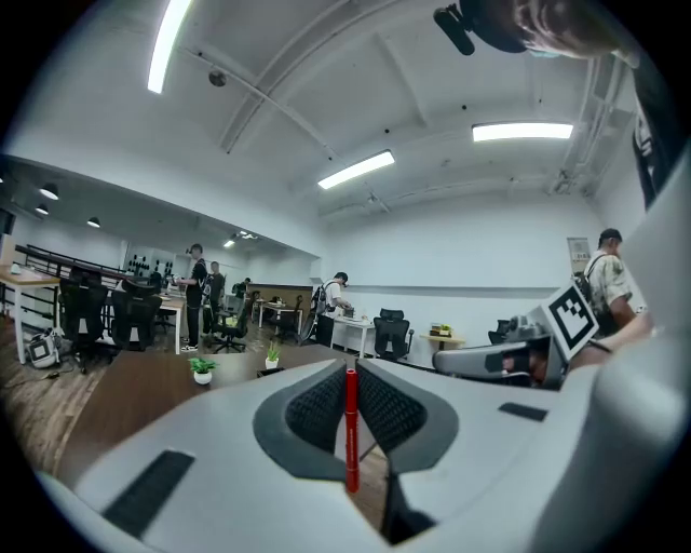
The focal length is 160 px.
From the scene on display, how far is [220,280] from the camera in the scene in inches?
112.91

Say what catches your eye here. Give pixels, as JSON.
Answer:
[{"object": "thin red pen", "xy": [351, 428]}]

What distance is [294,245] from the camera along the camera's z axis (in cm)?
343.9

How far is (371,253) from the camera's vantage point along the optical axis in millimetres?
3348

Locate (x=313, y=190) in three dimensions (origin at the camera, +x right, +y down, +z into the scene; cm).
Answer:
(-77.1, -185.3, 325.4)

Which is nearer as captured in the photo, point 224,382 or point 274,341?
point 224,382

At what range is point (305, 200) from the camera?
3642 mm

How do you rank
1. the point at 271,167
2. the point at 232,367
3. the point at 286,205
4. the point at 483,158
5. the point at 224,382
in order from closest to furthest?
the point at 224,382 < the point at 232,367 < the point at 483,158 < the point at 271,167 < the point at 286,205

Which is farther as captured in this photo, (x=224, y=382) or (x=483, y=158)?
(x=483, y=158)

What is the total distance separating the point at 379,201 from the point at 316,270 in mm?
2185

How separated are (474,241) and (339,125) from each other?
108.01 inches

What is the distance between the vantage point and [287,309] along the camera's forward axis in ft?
13.52

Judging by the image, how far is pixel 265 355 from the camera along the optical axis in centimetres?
80.6

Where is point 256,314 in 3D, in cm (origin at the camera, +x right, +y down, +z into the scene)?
(-349.7, 148.3, 555.9)

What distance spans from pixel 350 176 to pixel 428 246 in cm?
175.8

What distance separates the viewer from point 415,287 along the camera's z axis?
9.144 feet

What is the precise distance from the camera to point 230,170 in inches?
89.08

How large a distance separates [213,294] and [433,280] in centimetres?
418.7
